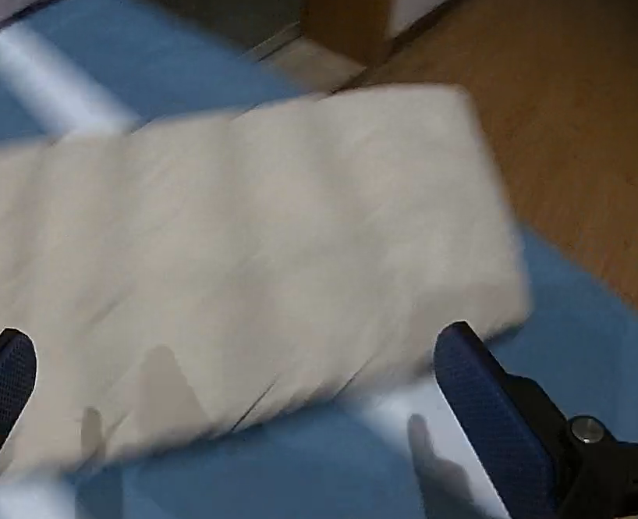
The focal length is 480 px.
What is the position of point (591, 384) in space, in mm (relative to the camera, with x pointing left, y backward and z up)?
(-121, -183, -58)

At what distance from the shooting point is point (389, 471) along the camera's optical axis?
0.535 feet

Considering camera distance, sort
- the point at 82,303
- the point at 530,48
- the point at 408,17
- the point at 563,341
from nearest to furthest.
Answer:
the point at 82,303, the point at 563,341, the point at 408,17, the point at 530,48

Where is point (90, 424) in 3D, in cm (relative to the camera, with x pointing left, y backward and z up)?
(7.5, -14.4, -5.9)

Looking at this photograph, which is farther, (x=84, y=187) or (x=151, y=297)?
(x=84, y=187)

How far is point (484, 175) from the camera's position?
8.31 inches

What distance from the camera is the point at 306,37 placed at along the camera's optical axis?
1.554m

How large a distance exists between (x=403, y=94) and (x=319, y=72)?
133.5 centimetres

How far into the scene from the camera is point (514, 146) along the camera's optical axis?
134.1cm

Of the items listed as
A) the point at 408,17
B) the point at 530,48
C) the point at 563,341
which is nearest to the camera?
the point at 563,341

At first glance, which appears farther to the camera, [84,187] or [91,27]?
[91,27]

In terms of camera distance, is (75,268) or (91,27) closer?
(75,268)

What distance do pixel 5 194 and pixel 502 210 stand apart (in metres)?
0.229

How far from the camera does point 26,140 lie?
0.227 meters

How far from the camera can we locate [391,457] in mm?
166

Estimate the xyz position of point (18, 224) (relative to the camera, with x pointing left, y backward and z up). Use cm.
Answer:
(13.1, -18.2, 1.2)

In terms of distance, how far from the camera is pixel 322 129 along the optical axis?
221 mm

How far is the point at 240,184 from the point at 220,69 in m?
0.112

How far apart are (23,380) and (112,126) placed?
7.05 inches

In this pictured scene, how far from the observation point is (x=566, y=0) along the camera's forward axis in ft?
6.393

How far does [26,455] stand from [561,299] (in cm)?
22.7

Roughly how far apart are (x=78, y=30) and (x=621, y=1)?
2951mm

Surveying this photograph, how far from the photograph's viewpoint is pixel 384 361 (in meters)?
0.163
